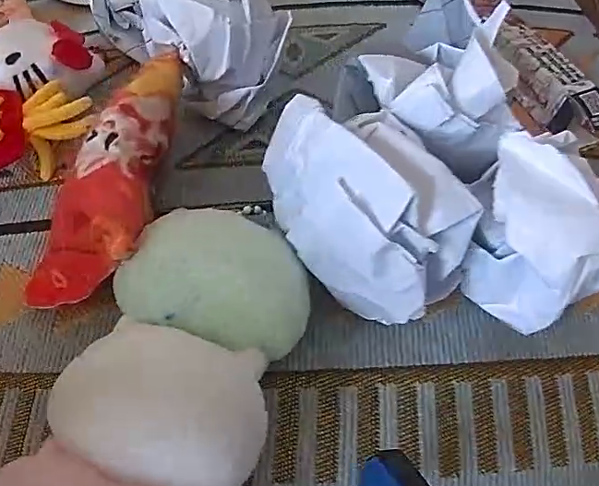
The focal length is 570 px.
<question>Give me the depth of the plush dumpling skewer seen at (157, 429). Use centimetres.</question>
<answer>11.1 centimetres</answer>
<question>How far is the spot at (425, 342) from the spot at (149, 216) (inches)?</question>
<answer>3.3 inches</answer>
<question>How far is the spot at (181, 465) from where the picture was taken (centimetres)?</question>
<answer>11.0 centimetres</answer>
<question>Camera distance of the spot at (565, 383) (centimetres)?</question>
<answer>14.5 centimetres</answer>
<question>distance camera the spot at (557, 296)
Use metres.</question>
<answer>0.124 metres</answer>
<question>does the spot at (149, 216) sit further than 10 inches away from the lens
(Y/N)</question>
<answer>N</answer>
